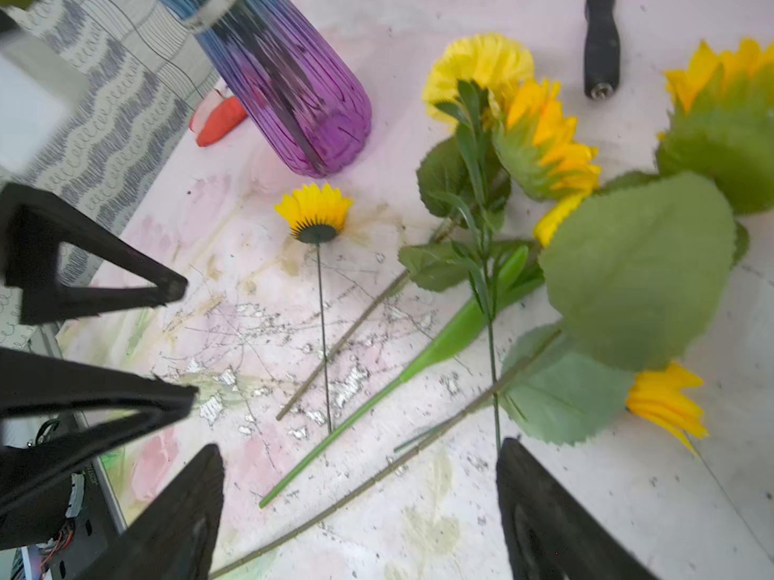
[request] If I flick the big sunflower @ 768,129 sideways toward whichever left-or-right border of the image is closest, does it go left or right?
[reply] Right
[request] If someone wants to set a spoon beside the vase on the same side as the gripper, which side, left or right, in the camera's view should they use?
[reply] Right
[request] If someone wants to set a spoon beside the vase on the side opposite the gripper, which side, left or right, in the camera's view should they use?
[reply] Left
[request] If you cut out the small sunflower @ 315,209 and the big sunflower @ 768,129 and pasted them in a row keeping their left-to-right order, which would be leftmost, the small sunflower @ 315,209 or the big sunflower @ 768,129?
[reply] The small sunflower
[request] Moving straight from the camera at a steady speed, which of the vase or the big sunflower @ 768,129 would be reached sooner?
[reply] The big sunflower
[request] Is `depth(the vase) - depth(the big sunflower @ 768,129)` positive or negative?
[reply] Positive
